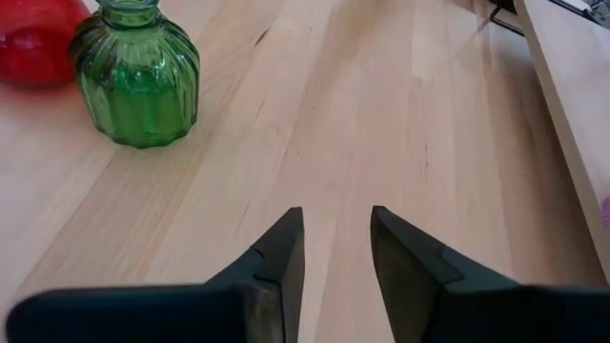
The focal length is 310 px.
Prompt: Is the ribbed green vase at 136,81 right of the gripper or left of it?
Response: left

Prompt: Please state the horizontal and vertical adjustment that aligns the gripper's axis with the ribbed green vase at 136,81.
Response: left by 9.5 cm, then up by 4.4 cm

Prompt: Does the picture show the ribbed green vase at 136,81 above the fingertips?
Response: yes

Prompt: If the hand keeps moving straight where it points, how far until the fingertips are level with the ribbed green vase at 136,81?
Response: 6.6 cm

